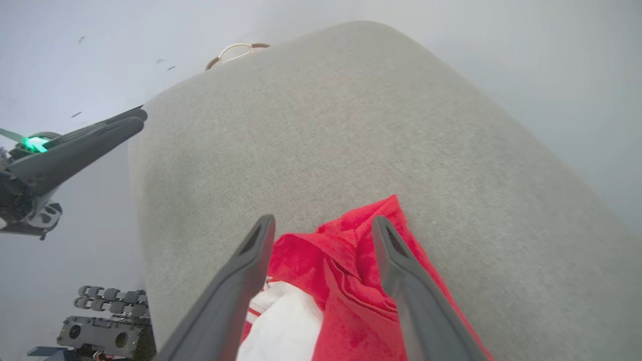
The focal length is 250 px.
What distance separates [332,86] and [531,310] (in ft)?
1.144

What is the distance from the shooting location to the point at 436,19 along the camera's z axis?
1.926 feet

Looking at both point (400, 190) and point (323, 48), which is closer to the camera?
point (400, 190)

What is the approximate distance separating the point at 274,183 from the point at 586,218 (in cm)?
33.7

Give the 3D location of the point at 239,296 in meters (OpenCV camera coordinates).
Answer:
(-0.024, 0.035, 0.073)

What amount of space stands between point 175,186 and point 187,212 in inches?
1.97

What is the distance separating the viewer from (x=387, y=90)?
365 millimetres

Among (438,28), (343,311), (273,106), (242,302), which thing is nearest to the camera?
(242,302)

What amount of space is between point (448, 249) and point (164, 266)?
0.306 metres

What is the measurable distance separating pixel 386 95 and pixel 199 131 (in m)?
0.280

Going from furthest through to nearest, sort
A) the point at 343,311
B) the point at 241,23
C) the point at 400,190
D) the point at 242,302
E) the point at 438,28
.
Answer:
the point at 241,23 → the point at 438,28 → the point at 400,190 → the point at 343,311 → the point at 242,302

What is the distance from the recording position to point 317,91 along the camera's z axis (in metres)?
0.376

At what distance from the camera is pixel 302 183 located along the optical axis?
0.289 metres

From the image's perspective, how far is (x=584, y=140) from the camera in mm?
407

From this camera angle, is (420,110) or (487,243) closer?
(487,243)

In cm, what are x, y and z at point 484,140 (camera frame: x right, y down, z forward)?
(20.4, -4.9, 30.1)

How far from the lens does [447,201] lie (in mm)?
257

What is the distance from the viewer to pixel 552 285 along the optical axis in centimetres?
20.8

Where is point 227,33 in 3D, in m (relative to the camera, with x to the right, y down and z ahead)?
(-0.370, -0.584, 0.974)

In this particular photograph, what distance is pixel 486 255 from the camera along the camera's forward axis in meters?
0.225

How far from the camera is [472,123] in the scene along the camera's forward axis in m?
0.320

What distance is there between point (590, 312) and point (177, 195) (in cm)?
44.4
